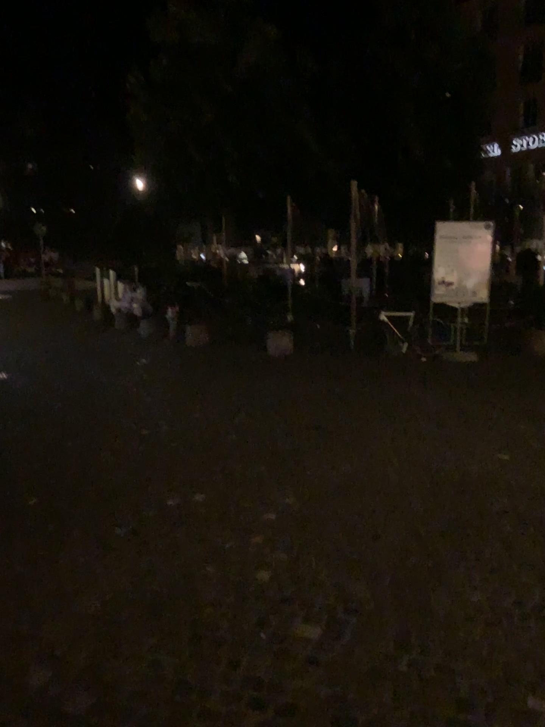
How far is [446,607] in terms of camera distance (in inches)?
115

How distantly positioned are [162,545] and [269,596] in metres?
0.91

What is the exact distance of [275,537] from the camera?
3.74 m

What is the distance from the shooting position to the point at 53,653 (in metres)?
2.65

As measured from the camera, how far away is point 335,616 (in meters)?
2.87

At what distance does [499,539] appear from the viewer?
358 centimetres

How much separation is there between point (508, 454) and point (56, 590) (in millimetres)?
3464

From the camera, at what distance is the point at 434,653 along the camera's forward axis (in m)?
2.58

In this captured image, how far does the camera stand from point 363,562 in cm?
337

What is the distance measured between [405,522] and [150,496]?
1.82 metres

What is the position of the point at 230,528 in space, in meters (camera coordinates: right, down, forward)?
(-0.26, 1.10, 3.88)

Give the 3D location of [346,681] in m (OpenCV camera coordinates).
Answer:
(0.30, 1.29, 2.41)

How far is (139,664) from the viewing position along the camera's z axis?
2.54 m

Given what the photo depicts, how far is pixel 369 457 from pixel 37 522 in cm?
255

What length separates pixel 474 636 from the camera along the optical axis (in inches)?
106

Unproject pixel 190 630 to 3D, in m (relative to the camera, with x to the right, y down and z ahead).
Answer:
(-0.37, 1.26, 2.79)
